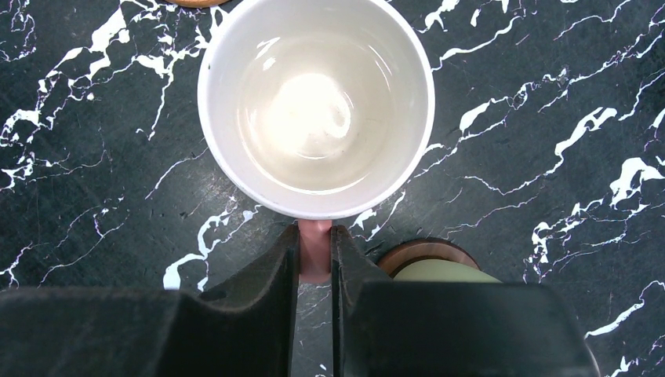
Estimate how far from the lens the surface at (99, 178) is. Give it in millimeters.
About 219 millimeters
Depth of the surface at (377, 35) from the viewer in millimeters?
About 123 millimeters
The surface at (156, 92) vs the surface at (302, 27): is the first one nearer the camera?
No
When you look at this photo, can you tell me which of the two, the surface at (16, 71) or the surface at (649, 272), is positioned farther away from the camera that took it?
The surface at (649, 272)
